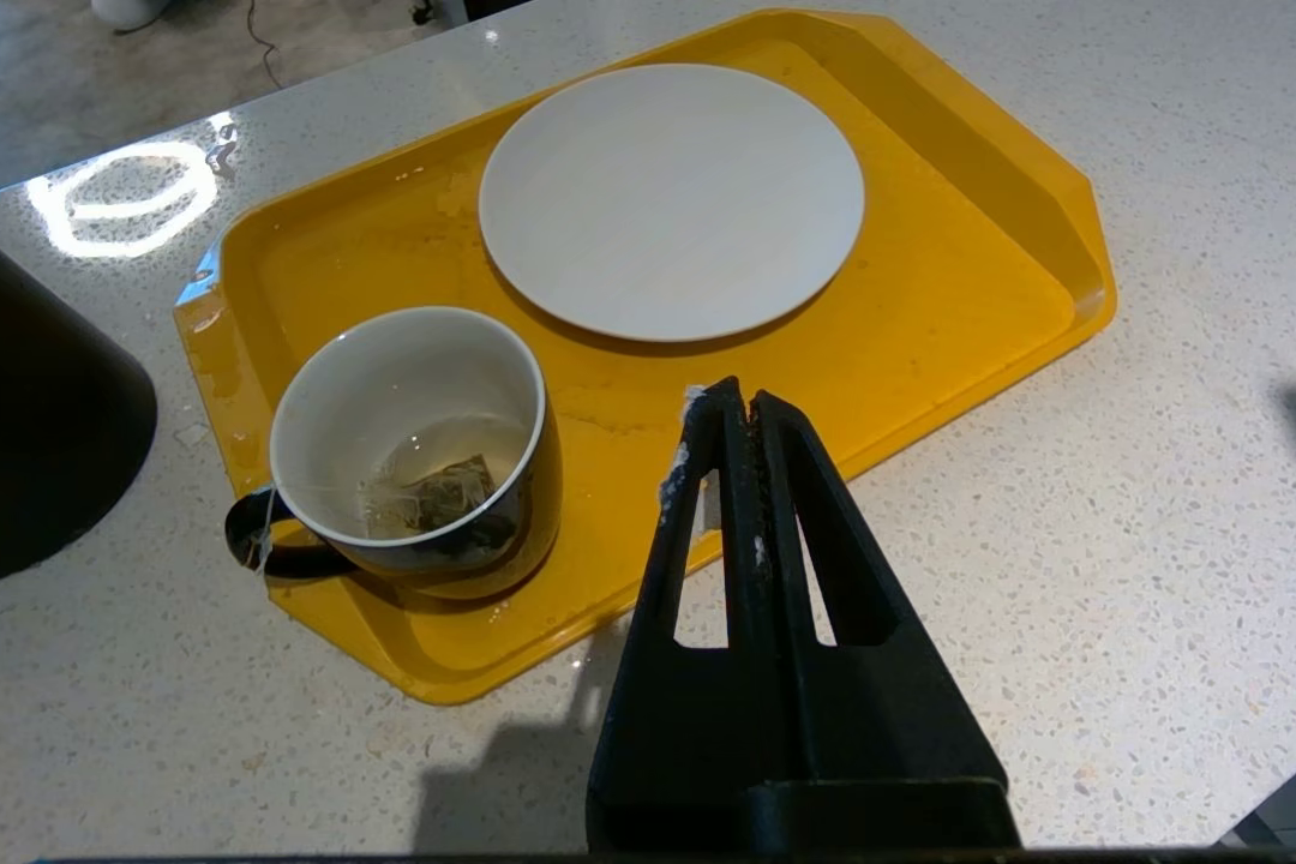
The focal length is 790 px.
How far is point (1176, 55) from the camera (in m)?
0.498
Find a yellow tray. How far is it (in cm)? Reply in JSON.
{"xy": [969, 292], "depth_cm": 40.4}
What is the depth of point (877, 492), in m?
0.348
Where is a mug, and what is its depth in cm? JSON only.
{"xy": [430, 367], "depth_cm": 29.3}
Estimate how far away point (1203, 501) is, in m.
0.345
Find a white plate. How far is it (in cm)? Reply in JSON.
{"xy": [670, 205], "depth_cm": 42.3}
